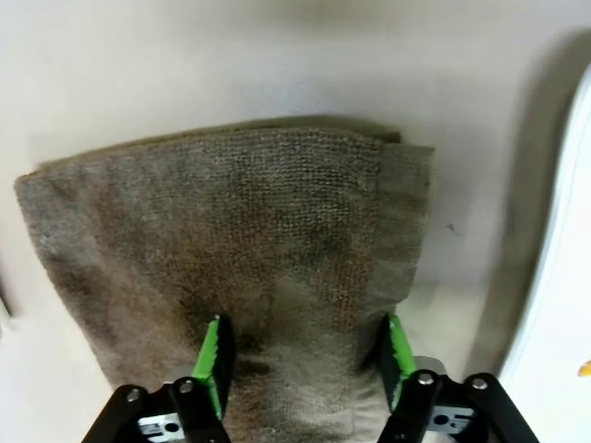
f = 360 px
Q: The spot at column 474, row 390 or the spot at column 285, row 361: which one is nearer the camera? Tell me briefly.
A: Closer: the spot at column 474, row 390
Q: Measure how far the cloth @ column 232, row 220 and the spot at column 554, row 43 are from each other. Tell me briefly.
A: Approximately 13.5 cm.
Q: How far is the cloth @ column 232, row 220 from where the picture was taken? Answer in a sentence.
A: It's roughly 11.5 cm from the lens.
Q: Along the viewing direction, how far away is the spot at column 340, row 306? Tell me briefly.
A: Close to 12.2 cm.
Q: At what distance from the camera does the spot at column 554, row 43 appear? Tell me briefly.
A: About 9.7 cm.
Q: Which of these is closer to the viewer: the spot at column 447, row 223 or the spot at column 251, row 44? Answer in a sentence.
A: Pretty sure it's the spot at column 251, row 44.
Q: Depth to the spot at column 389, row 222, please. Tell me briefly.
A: Looks like 11.6 cm.
